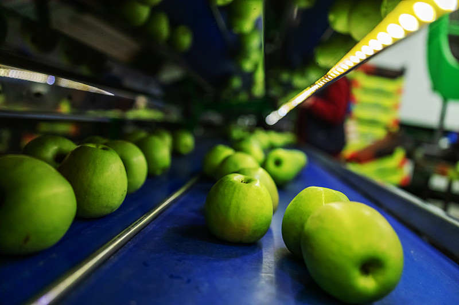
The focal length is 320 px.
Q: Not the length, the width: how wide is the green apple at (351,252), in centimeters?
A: Approximately 7.6 centimeters.
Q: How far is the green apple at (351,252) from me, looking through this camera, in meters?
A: Depth: 0.213 meters.
